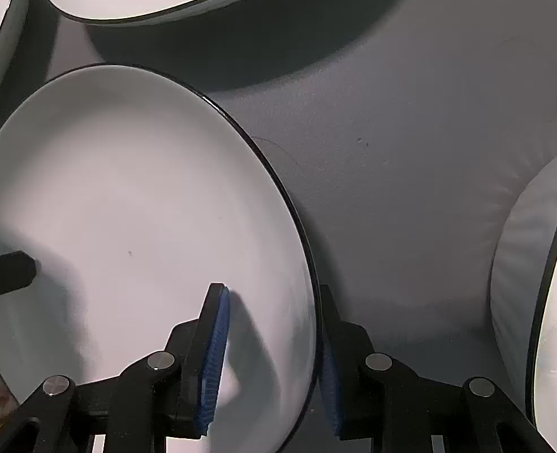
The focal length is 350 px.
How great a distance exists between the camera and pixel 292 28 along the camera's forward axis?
0.125 metres

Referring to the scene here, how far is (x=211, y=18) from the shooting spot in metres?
0.130

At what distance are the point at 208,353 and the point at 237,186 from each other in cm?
5.1

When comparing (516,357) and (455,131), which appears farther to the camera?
(455,131)

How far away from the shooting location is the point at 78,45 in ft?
0.471

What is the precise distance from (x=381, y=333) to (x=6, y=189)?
0.568ft

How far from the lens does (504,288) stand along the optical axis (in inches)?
3.94

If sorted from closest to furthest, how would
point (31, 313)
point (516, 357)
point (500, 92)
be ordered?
1. point (516, 357)
2. point (500, 92)
3. point (31, 313)

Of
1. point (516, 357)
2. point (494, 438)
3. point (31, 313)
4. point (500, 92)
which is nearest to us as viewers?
point (494, 438)

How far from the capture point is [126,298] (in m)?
0.132

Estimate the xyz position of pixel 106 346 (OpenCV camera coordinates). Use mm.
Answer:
(-76, 55, 135)

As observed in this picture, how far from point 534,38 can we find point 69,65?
227 millimetres

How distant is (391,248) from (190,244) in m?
0.073

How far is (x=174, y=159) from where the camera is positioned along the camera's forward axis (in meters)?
0.114

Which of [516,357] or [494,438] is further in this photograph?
[516,357]

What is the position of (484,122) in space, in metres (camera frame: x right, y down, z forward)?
(0.081, -0.039, 0.114)

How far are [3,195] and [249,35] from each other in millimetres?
132

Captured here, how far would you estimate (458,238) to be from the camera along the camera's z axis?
0.391 ft

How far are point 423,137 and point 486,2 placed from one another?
7.4 cm

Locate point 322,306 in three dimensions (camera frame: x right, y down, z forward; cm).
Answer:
(1.3, 2.4, 10.0)

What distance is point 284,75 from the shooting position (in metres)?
0.127

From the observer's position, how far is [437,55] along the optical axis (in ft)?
0.379
